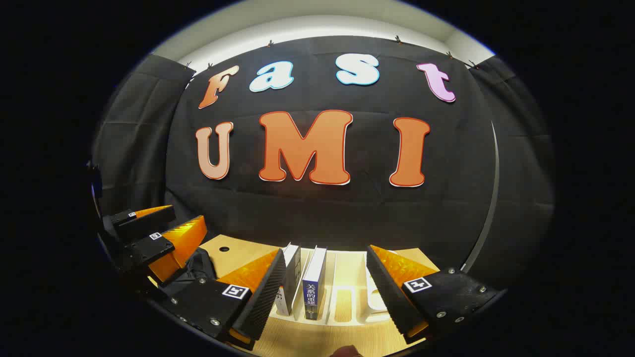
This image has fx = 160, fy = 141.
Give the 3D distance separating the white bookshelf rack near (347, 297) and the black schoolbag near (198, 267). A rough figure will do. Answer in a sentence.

I get 548 mm.

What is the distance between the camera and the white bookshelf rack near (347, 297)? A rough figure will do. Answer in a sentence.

I'd estimate 382 mm.

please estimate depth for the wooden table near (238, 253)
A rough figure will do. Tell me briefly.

Around 629 mm.

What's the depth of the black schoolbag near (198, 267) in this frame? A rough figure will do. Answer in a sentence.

It's 383 mm away.

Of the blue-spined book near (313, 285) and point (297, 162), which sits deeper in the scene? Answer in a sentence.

That would be point (297, 162).

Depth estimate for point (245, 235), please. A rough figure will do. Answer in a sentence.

It's about 741 mm away.

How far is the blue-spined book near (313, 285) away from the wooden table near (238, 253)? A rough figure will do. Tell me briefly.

Somewhere around 567 mm.

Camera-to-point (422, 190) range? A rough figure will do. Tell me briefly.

556 mm from the camera.

